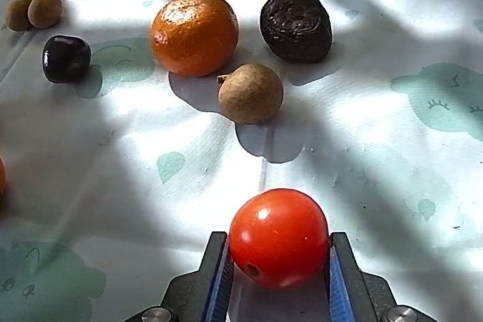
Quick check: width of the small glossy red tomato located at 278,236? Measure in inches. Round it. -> That'd be about 1 inch.
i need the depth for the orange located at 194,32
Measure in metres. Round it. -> It's 0.16 metres away.
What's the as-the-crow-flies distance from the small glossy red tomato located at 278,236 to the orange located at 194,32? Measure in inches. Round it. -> I'd say 4 inches.
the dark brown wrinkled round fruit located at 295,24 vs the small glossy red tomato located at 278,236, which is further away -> That's the dark brown wrinkled round fruit.
